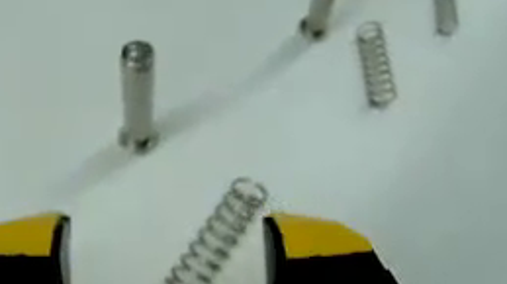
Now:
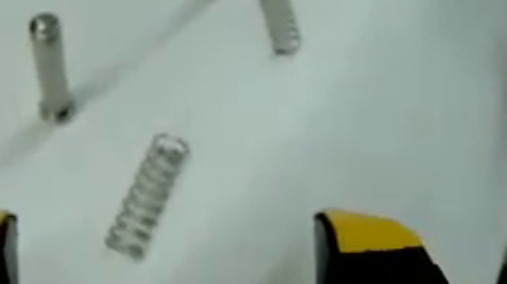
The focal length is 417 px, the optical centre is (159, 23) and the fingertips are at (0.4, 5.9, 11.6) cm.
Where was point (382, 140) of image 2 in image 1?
[461, 203]
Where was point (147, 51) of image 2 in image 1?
[239, 90]
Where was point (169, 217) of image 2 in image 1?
[235, 264]
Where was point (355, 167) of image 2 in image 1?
[429, 229]
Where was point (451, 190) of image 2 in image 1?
out of view
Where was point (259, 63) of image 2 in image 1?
[351, 113]
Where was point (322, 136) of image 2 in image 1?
[402, 194]
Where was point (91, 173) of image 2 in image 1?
[163, 208]
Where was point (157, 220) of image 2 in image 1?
[222, 265]
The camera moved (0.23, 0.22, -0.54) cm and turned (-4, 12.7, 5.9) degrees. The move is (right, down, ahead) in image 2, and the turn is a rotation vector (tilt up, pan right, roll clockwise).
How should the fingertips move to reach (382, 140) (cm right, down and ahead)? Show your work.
Same point in image 1: (461, 203)
Lens distortion: too large to triangulate
Depth by eye ≈ 19.1 cm
Right of the camera ≈ 11.7 cm
Down from the camera ≈ 6.2 cm
From the fingertips = (right, down, depth) − fingertips = (11.7, 6.2, 19.1) − (0.4, 5.9, 11.6) = (11.3, 0.3, 7.5) cm
Between the fingers? no
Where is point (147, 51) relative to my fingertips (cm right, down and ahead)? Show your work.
Same point in image 1: (239, 90)
Lens distortion: small
With the camera's turn undone = (239, 90) rotated by (4, -12.7, -5.9) degrees = (150, 56)
Disparity in y = 56 − 51 = 5 px, too small to triangulate
Depth by eye ≈ 21.3 cm
Right of the camera = (x − centre x) × depth ÷ focal length = (147 − 159) × 21.3 ÷ 417 = -0.6 cm
Down from the camera = (y − centre y) × depth ÷ focal length = (51 − 23) × 21.3 ÷ 417 = 1.4 cm
From the fingertips = (right, down, depth) − fingertips = (-0.6, 1.4, 21.3) − (0.4, 5.9, 11.6) = (-1.0, -4.5, 9.7) cm
Between the fingers? no
